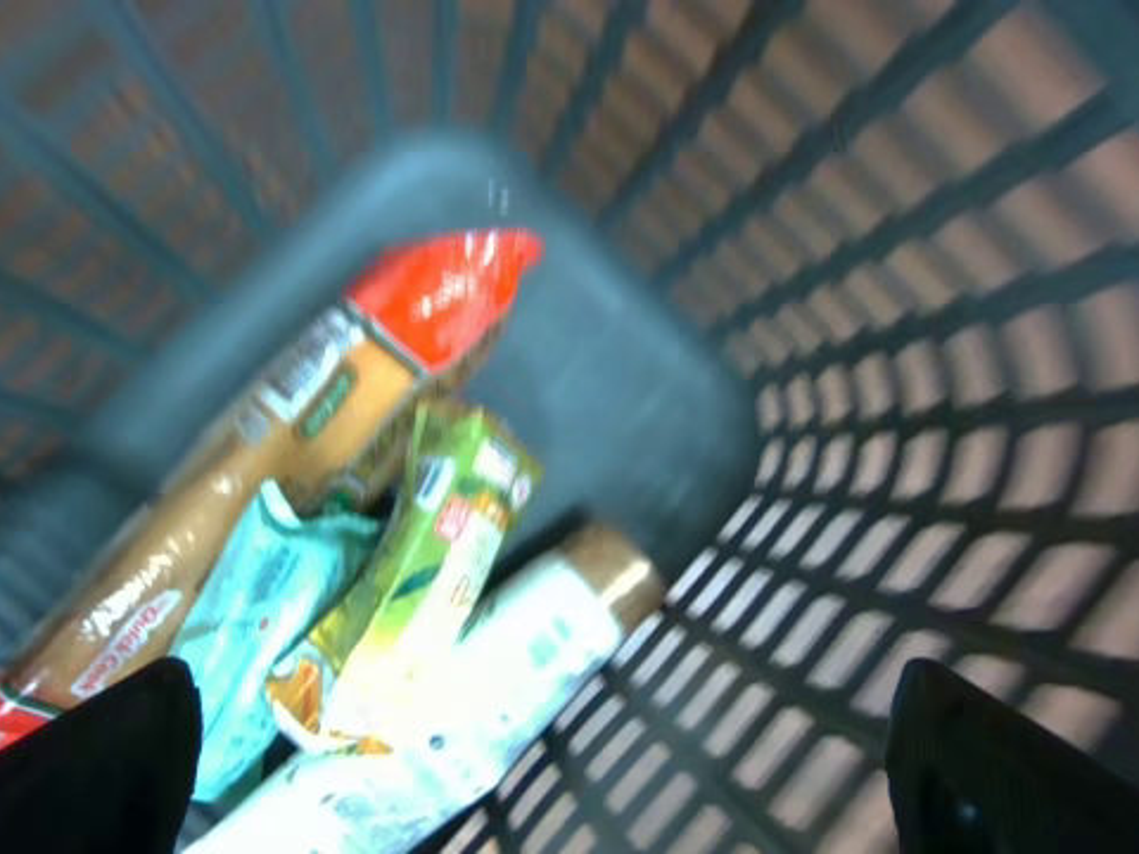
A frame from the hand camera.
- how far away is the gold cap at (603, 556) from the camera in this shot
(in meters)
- Somewhere near 0.323 m.
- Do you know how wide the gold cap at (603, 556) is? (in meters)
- About 0.025 m, judging by the image.
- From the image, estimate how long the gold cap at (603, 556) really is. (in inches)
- close to 1.8 in
